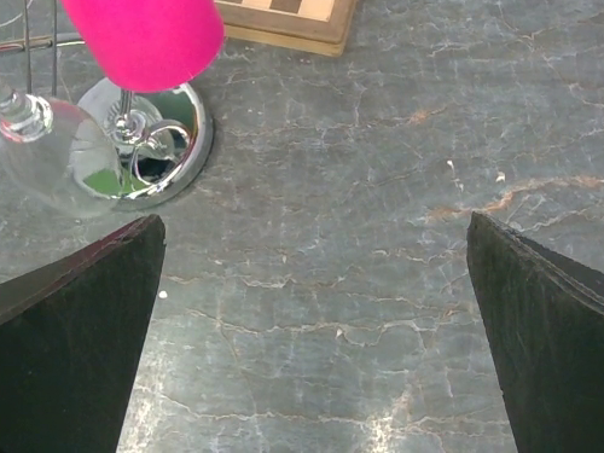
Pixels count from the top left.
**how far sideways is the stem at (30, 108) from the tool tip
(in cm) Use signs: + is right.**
-19.6

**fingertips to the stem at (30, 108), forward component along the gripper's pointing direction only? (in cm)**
17.4

